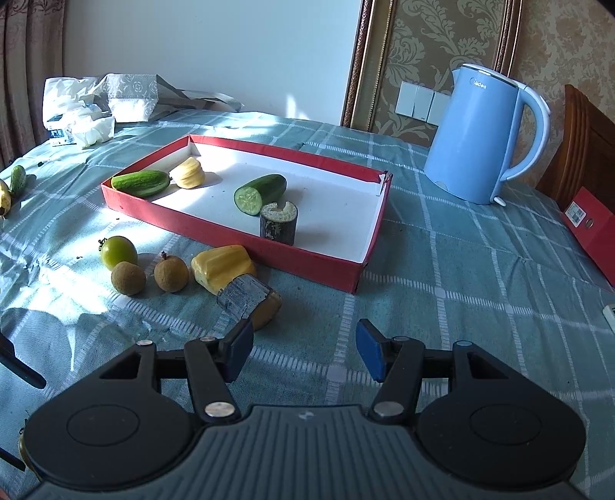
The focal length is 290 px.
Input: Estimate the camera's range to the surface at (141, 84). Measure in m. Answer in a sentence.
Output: Measured from the camera, the surface at (141, 84) is 0.497 m away.
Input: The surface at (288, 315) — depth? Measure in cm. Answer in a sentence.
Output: The surface at (288, 315) sits 21.9 cm from the camera.
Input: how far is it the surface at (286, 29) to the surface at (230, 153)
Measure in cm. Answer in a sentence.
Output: The 3D distance between the surface at (286, 29) and the surface at (230, 153) comes to 50.7 cm.
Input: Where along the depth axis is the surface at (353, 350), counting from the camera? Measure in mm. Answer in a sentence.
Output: The depth of the surface at (353, 350) is 201 mm.
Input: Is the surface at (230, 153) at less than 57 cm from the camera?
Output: yes
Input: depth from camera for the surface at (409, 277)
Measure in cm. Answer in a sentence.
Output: The surface at (409, 277) has a depth from the camera of 26.7 cm.
